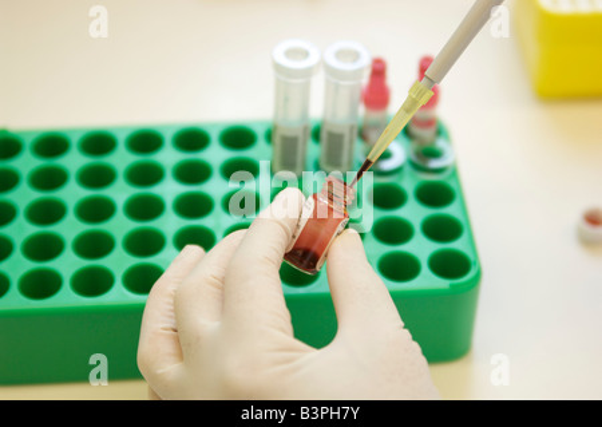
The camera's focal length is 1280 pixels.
1. Length of the red test tube cap located at column 377, row 87?
About 2.2 cm
2. Given the white test tube cap located at column 296, row 59 and the white latex glove, return the one farther from the camera.
The white test tube cap
3. I need the width of the white latex glove.
About 9.8 cm
4. What does the test tube located at column 292, row 103 measure across?
About 1.4 cm
5. With the gripper opened to 0.84 cm, will the white test tube cap located at column 296, row 59 fit between the fingers? Yes or no?
No
